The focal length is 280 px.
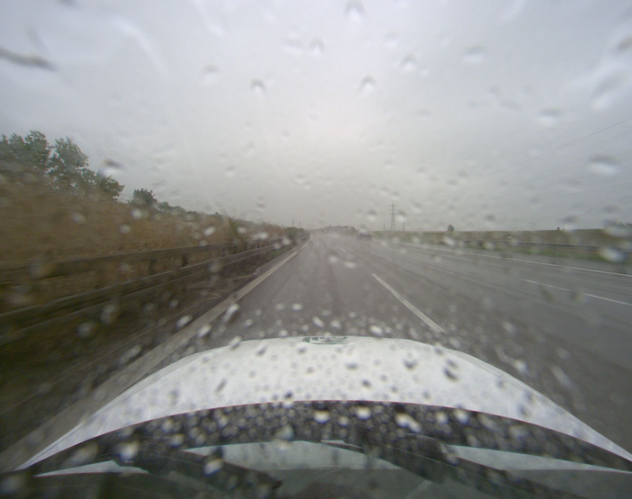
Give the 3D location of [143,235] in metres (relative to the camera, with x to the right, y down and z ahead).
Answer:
(-3.32, -0.28, 5.48)

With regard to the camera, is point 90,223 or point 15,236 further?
point 90,223

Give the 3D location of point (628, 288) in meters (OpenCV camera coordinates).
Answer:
(7.86, 0.95, 6.99)

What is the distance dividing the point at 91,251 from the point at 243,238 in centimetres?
661

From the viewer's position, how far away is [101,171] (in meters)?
39.7

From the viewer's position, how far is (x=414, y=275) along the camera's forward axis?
973 cm

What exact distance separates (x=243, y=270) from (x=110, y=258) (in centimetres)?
657

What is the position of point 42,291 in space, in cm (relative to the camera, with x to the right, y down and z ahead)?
(-297, 43, 315)

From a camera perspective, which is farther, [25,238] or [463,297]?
[463,297]

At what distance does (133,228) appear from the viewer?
5.25m

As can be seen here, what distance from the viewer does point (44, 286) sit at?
3443mm

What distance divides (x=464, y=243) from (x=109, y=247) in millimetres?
30087

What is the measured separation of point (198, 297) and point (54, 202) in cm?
312

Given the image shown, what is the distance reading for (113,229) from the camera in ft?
15.7

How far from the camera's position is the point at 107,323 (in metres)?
3.89

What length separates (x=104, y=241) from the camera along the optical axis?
4.29 m

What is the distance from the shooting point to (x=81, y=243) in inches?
164

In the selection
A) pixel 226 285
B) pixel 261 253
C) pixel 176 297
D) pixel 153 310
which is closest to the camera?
pixel 153 310

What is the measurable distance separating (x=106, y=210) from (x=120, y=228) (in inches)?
27.3

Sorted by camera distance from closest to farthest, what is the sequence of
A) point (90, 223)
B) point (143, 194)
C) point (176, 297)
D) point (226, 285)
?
point (90, 223) < point (176, 297) < point (226, 285) < point (143, 194)

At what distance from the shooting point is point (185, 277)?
621cm

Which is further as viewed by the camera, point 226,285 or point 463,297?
point 226,285

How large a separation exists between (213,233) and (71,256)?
5765 mm
